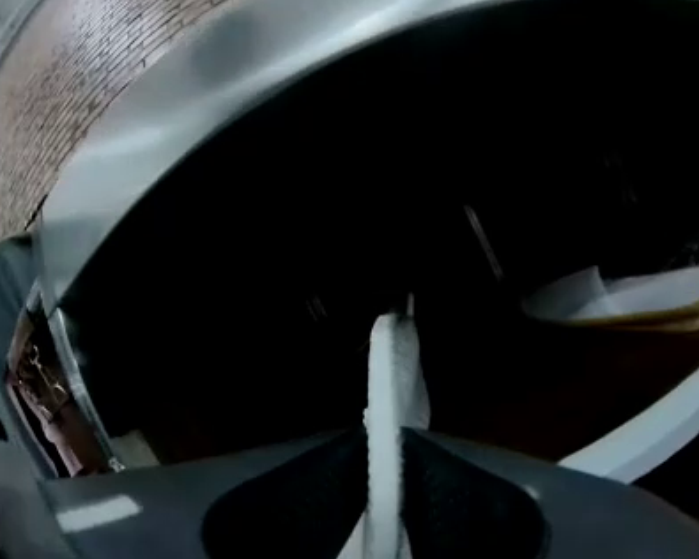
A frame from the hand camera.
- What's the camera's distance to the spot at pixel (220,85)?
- 0.085 metres, roughly.
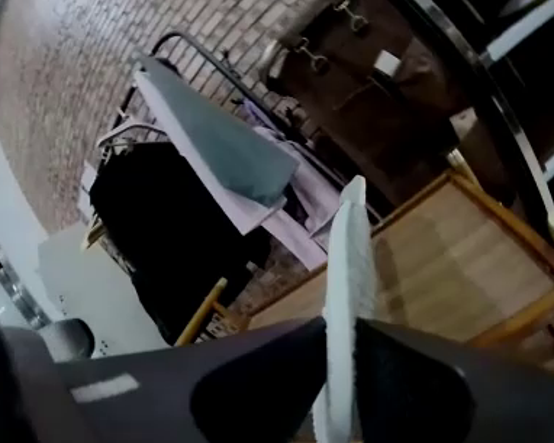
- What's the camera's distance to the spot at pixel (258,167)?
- 0.431 metres, roughly.
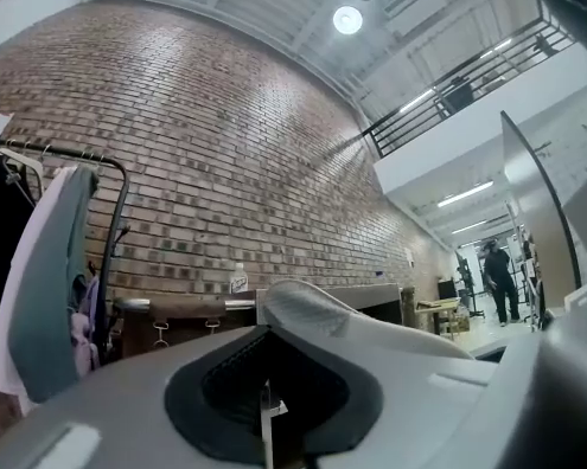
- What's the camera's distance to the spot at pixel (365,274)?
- 1.657 metres, roughly.
